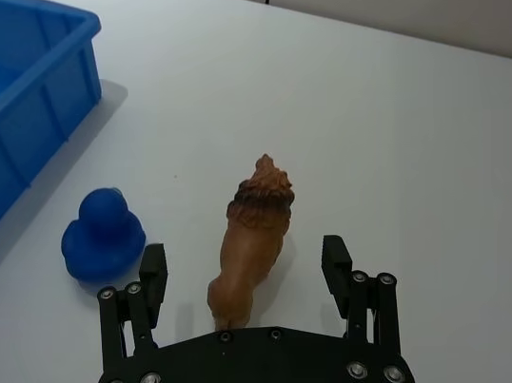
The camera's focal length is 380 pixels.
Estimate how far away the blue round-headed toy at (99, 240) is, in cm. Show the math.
Physical size ~ 4.4 cm
Edges: (79, 209), (122, 275)
Size in pixels = sqrt((122 - 79)**2 + (275 - 209)**2) = 79 px
Distance from the camera = focal length * physical size / size in pixels = 380 * 4.4 / 79 = 21.2 cm
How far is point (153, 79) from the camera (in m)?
0.353
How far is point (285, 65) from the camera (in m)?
0.383
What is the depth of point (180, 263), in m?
0.234
